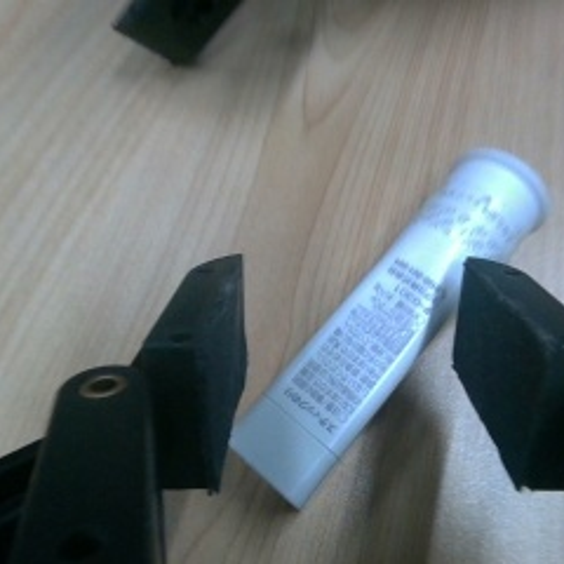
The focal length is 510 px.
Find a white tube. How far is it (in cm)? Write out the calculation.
Location: (395, 337)
Endpoints: (261, 473), (522, 162)
Size in the image = sqrt((522 - 261)**2 + (473 - 162)**2) = 406 px
Physical size ~ 9.6 cm
Distance = focal length * physical size / size in the image = 510 * 9.6 / 406 = 12.1 cm
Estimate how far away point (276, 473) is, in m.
0.103
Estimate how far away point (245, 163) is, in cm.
14.9
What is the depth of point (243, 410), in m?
0.118
